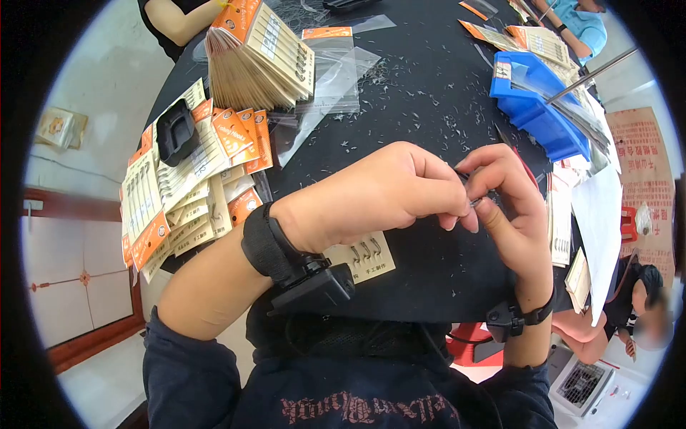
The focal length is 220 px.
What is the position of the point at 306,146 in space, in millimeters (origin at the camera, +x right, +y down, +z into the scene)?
(-53, -88, 220)

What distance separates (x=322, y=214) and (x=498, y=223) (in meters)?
0.140

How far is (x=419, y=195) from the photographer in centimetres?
12.8

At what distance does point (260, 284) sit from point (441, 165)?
16.9 centimetres

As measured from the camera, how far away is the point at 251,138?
188mm

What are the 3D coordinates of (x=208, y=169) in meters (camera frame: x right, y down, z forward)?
(-0.146, -0.058, 0.176)

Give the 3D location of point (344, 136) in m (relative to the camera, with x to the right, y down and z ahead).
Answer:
(-0.013, -0.099, 0.222)

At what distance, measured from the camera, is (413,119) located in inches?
9.03

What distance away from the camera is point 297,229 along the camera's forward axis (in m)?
0.141

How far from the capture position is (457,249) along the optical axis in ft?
0.756

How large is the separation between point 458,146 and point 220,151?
0.267 metres

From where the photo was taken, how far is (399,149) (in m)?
0.153

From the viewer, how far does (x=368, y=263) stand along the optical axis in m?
0.223

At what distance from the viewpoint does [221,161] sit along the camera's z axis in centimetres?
17.9

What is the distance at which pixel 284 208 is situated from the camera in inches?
5.56
